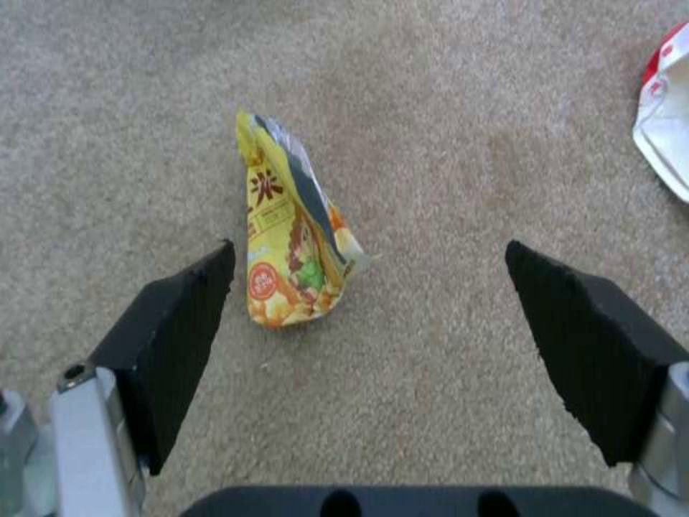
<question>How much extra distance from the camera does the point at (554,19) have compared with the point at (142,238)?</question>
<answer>Around 8.4cm, I think.</answer>
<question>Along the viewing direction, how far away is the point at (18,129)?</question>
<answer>Roughly 21.6cm.</answer>
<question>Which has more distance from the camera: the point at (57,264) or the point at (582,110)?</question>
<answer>The farther one is the point at (582,110).</answer>
